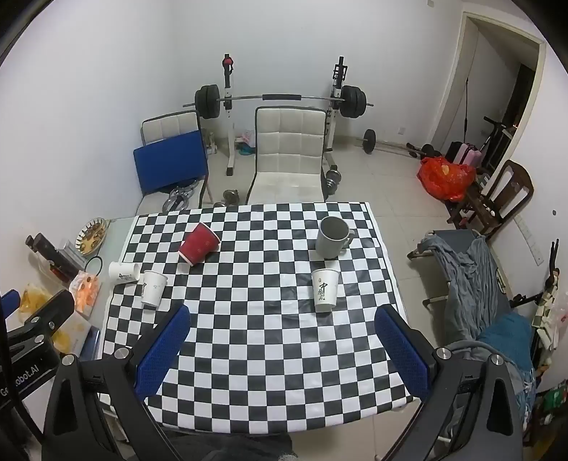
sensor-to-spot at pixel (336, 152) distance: 2.35 meters.
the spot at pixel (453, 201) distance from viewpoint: 1.81 meters.
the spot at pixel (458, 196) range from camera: 1.76 meters.
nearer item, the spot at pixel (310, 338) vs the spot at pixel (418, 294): The spot at pixel (310, 338).
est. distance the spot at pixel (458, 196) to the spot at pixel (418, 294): 1.24 meters.
